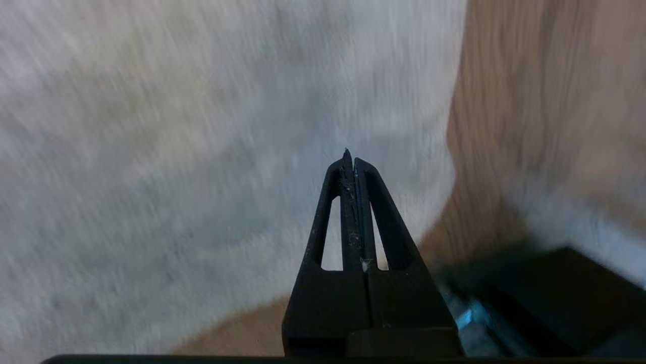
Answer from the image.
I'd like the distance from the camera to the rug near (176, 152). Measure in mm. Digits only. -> 219
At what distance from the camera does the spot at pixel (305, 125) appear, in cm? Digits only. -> 24.7
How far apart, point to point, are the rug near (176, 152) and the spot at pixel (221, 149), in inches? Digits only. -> 1.1
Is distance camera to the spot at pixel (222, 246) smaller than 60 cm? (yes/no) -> yes
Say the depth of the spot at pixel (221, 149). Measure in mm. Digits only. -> 230
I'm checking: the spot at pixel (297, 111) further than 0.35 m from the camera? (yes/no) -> no
